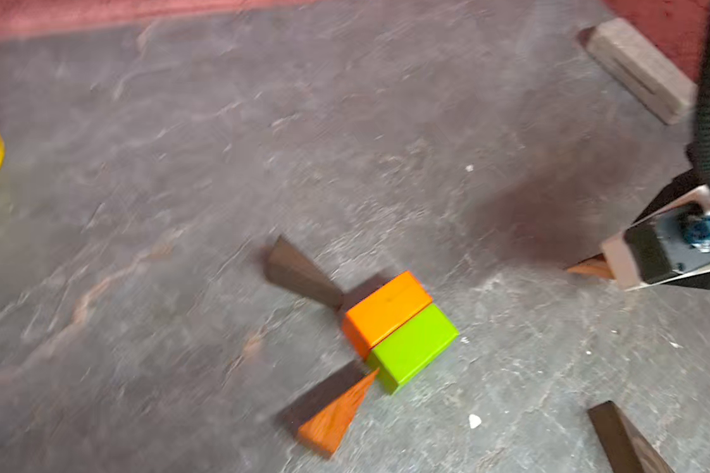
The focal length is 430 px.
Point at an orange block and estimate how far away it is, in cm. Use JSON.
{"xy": [388, 308], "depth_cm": 30.7}
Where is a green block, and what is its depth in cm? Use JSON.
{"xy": [413, 346], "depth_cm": 29.8}
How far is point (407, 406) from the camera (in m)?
0.307
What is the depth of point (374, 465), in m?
0.283
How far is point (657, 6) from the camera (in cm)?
68.0
